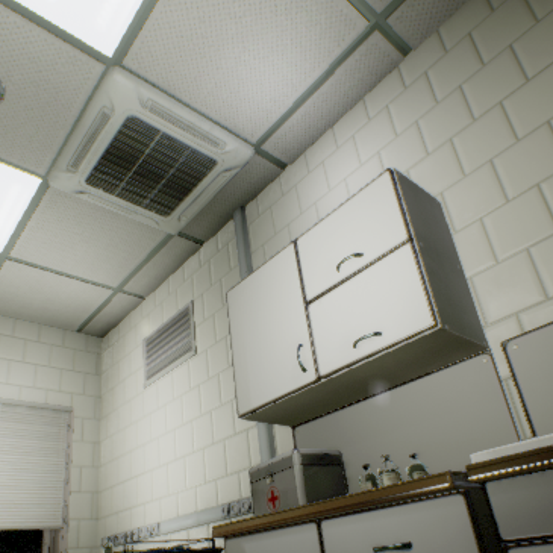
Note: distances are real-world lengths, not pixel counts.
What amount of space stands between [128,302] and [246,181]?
1.90m

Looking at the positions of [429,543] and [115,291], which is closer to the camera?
[429,543]

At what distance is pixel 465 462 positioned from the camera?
1.99 meters

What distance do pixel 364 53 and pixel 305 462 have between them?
88.7 inches

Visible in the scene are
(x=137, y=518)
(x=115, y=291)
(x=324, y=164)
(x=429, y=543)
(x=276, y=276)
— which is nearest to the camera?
(x=429, y=543)

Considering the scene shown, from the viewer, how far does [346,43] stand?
9.53 ft

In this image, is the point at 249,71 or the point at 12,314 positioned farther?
the point at 12,314

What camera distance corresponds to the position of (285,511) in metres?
1.80

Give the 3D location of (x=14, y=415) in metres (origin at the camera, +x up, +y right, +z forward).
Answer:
(-1.29, -2.42, 4.17)

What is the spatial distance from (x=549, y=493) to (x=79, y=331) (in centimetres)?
478

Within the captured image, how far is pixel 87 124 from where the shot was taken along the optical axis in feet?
9.83

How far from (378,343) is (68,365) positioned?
388 centimetres

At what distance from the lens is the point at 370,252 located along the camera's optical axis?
2.20m

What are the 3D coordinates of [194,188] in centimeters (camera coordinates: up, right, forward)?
(59, -58, 351)

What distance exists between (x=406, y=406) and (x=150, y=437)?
97.6 inches

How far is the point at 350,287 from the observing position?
222 centimetres

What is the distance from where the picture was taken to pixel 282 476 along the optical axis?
2124 mm

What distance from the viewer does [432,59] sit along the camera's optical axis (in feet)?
9.46

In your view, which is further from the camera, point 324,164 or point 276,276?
point 324,164

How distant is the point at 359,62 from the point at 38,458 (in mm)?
4036

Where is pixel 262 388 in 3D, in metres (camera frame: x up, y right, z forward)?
(-0.59, -0.07, 2.45)

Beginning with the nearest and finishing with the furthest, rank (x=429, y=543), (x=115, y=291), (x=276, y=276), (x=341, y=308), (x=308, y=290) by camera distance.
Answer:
(x=429, y=543), (x=341, y=308), (x=308, y=290), (x=276, y=276), (x=115, y=291)

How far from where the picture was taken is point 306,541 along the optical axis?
68.8 inches
